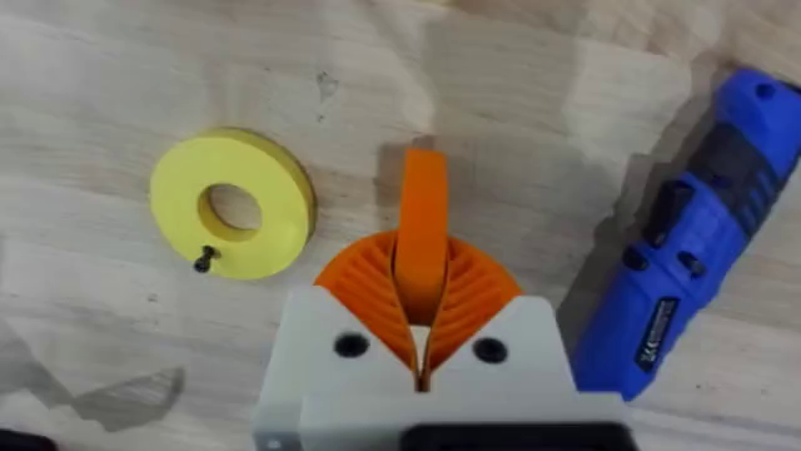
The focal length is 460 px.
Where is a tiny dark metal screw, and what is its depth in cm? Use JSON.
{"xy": [209, 252], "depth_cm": 26.5}
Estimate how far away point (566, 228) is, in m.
0.272
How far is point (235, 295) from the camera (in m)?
0.305
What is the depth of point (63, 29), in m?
0.230
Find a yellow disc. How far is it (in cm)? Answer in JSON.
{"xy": [229, 157], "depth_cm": 24.2}
